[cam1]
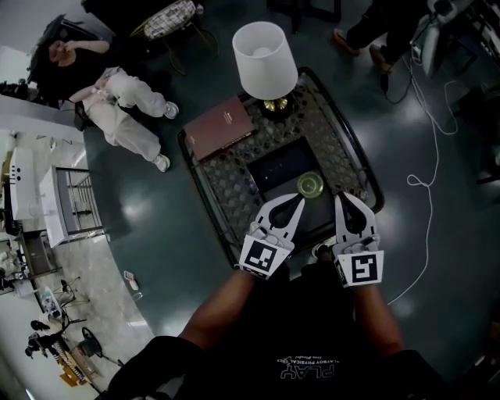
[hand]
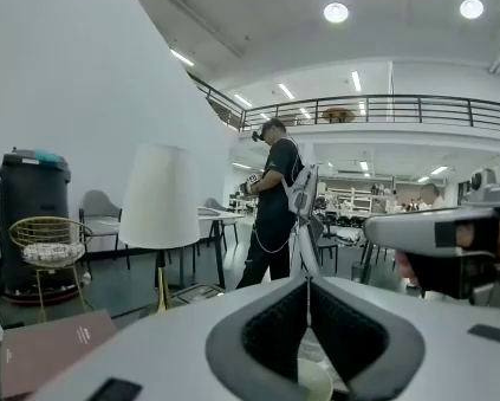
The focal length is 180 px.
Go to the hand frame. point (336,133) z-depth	3.53 m
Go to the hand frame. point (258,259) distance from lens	1.25 m
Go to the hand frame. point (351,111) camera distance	3.69 m
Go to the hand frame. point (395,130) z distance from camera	2.65 m
